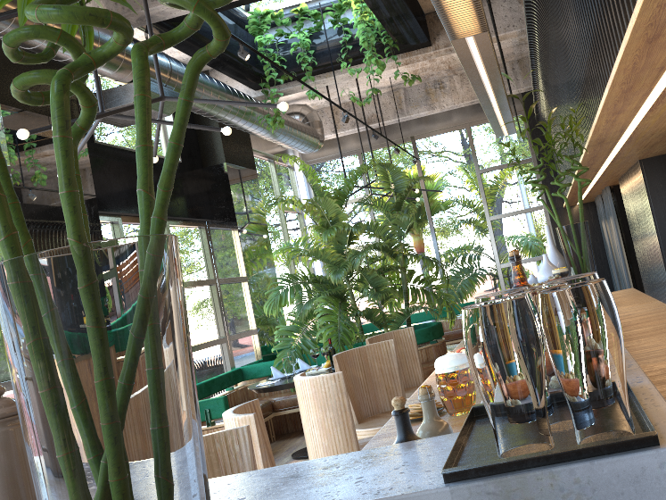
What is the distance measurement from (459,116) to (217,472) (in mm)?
11239

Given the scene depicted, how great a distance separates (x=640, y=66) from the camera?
8.85ft

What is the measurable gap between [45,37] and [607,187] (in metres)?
8.98

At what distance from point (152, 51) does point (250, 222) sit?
29.9 ft

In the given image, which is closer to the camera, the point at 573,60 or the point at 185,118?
the point at 185,118

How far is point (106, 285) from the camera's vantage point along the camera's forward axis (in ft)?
2.81

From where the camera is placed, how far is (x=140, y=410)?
2.83 feet

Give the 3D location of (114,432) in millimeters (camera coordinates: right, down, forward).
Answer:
(-218, 183, 852)

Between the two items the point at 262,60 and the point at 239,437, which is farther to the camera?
the point at 262,60

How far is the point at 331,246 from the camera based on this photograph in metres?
9.94

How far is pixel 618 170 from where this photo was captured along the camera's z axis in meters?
7.14

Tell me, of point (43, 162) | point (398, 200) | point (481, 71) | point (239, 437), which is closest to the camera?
point (239, 437)

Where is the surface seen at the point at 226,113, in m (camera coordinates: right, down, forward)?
(-1.12, -1.43, 8.44)

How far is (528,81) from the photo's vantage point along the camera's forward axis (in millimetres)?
12062

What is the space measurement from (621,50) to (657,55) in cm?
22

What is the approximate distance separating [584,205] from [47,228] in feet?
28.9

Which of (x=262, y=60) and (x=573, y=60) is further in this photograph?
(x=262, y=60)

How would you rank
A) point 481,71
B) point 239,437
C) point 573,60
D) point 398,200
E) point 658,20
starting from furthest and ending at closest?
point 398,200, point 573,60, point 481,71, point 239,437, point 658,20

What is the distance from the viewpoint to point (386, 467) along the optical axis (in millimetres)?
1186

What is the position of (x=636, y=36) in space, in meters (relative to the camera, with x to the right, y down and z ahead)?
(0.90, -0.64, 2.25)

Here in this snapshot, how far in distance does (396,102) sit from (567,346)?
1192cm

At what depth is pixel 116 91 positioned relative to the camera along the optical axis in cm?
674

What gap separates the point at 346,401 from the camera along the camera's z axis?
3.58 m
